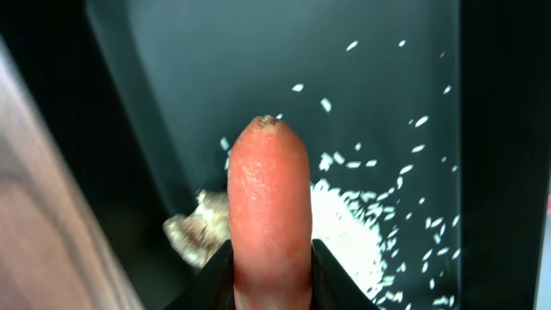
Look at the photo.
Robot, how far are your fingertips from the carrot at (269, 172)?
3.7 cm.
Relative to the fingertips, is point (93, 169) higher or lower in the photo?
Higher.
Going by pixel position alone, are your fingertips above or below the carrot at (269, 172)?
Below.
